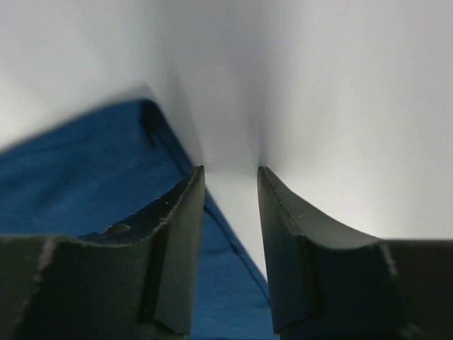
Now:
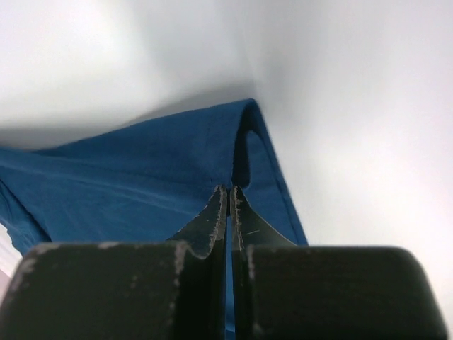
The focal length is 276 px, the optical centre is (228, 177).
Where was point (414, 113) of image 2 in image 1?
[372, 185]
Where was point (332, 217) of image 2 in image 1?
hidden
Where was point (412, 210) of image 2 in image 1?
hidden
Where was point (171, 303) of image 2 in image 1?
on the gripper
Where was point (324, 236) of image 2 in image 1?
hidden
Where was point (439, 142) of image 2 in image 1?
[396, 209]
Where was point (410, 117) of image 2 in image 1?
[368, 189]
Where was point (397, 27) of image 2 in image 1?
[351, 107]
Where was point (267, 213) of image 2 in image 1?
[230, 288]
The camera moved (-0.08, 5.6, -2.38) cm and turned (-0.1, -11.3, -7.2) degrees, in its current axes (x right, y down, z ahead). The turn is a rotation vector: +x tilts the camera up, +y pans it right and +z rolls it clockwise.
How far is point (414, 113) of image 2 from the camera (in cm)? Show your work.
Match in image 1: (372, 185)
Lens distortion: too large to triangulate
Estimated depth ~ 16.4 cm
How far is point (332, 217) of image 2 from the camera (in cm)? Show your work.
Match in image 1: hidden, so can't triangulate
Estimated depth ~ 22.0 cm
